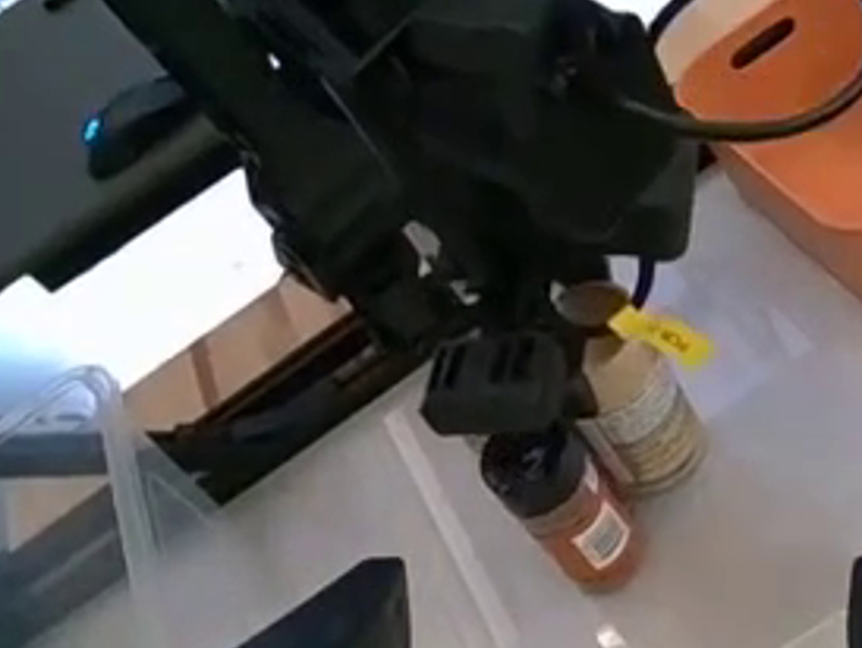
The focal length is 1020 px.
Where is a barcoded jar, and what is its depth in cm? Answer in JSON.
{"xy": [548, 486], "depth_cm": 46.6}
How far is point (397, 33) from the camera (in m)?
0.320
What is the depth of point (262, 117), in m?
0.547
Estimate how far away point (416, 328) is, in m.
0.673
